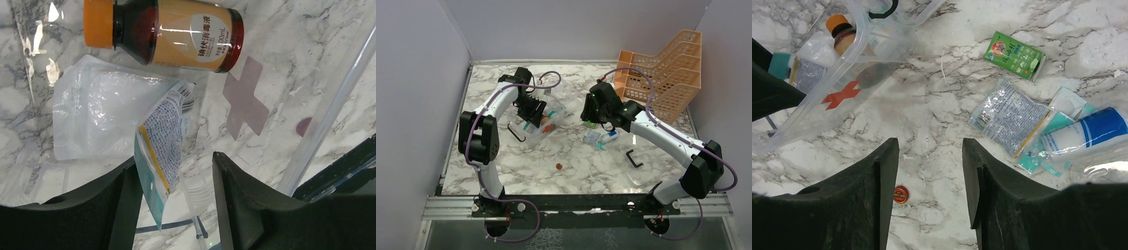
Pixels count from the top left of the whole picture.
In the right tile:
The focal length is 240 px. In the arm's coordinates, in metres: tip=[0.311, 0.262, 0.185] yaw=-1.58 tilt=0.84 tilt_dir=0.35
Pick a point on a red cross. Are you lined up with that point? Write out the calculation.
Red cross: pixel (841, 94)
Going straight down, the gripper lands at: (980, 114)
Error right in the image ≈ -0.157 m
Error up in the image ≈ 0.024 m
Image right, in the arm's axes = (cos(yaw), sin(yaw)) = (cos(-1.58), sin(-1.58)) = (-0.009, -1.000)
Image up, in the arm's axes = (-sin(yaw), cos(yaw)) = (1.000, -0.009)
Move = error right × image right + error up × image up = -0.157 × (-0.009, -1.000) + 0.024 × (1.000, -0.009) = (0.025, 0.157) m
Goal = tip + move = (0.311, 0.262) + (0.025, 0.157) = (0.336, 0.419) m
Length of the move = √(0.025² + 0.157²) = 0.159 m
Lined up (within 0.02 m)? 0.159 ≥ 0.02, so no
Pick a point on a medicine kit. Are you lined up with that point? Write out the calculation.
Medicine kit: pixel (810, 117)
Going straight down, the gripper lands at: (980, 114)
Error right in the image ≈ -0.177 m
Error up in the image ≈ -0.001 m
Image right, in the arm's axes = (cos(yaw), sin(yaw)) = (cos(-1.58), sin(-1.58)) = (-0.009, -1.000)
Image up, in the arm's axes = (-sin(yaw), cos(yaw)) = (1.000, -0.009)
Move = error right × image right + error up × image up = -0.177 × (-0.009, -1.000) + (-0.001) × (1.000, -0.009) = (0.001, 0.177) m
Goal = tip + move = (0.311, 0.262) + (0.001, 0.177) = (0.312, 0.439) m
Length of the move = √(0.001² + 0.177²) = 0.177 m
Lined up (within 0.02 m)? 0.177 ≥ 0.02, so no
